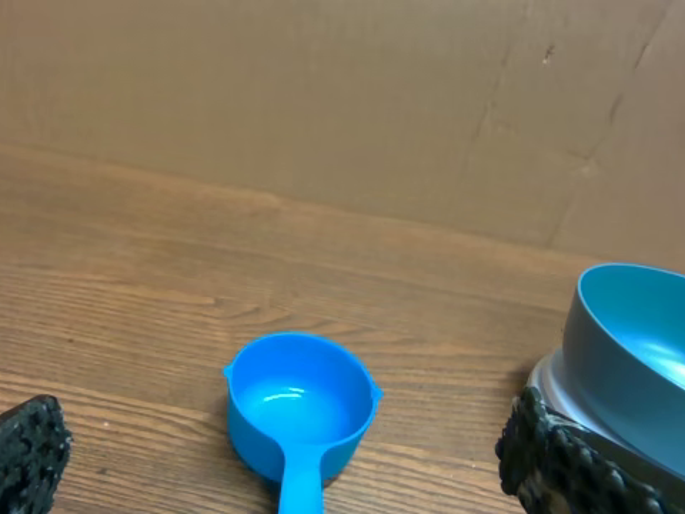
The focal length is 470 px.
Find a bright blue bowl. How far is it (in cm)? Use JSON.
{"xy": [303, 391], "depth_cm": 32.1}
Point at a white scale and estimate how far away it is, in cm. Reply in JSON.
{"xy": [547, 376], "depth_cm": 33.6}
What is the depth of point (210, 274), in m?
0.44
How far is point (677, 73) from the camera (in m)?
0.52
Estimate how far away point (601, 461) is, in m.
0.07
